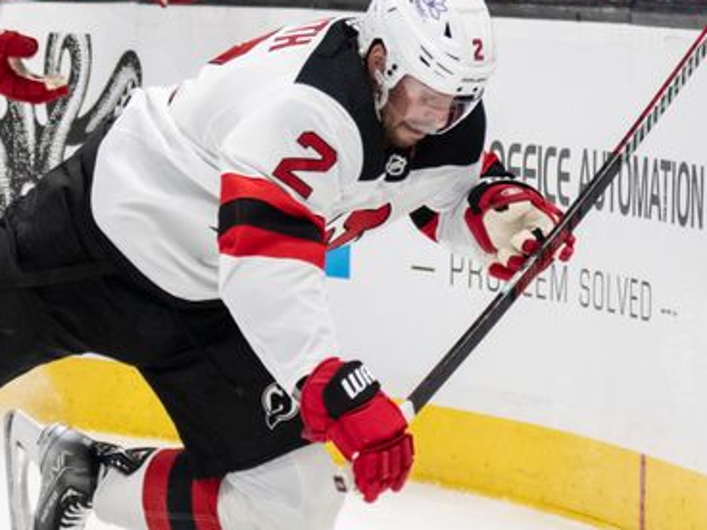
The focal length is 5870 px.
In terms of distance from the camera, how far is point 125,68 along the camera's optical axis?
40.3 ft

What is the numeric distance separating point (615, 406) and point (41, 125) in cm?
280

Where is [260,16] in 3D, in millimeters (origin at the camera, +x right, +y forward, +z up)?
(-188, 11838, 502)

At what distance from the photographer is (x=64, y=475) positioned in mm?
8410

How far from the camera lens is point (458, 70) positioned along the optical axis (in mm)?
7632

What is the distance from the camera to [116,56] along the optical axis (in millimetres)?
12309

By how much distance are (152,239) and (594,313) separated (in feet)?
7.09

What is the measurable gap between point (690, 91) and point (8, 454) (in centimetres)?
146

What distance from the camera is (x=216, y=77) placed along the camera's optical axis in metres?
8.20

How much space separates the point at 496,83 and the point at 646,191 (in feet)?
2.74

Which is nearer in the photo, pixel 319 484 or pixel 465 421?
pixel 319 484

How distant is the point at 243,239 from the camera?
24.9 ft

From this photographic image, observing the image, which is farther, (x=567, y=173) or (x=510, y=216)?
(x=567, y=173)

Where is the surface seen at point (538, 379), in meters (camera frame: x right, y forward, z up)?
(0.33, 10.47, -0.20)

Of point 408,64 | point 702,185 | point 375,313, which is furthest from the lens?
point 375,313

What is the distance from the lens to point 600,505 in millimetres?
10079

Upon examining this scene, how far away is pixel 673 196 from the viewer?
9693 mm

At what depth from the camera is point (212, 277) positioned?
8.18m

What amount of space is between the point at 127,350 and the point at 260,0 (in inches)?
142

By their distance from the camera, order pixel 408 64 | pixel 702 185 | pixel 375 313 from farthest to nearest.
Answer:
pixel 375 313 > pixel 702 185 > pixel 408 64

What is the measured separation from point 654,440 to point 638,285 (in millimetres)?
297

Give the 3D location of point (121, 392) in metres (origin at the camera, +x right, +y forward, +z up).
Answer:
(-0.48, 12.29, -0.27)

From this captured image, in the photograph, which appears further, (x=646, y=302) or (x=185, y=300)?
(x=646, y=302)
